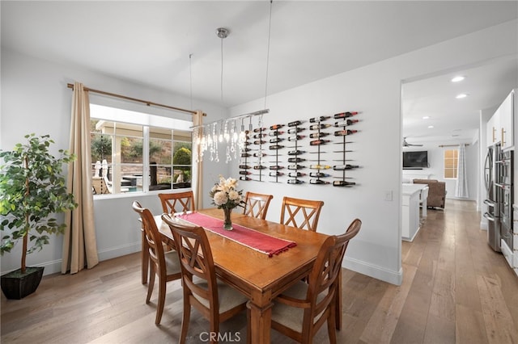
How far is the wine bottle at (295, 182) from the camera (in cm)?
345.4
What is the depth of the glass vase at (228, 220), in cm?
215.0
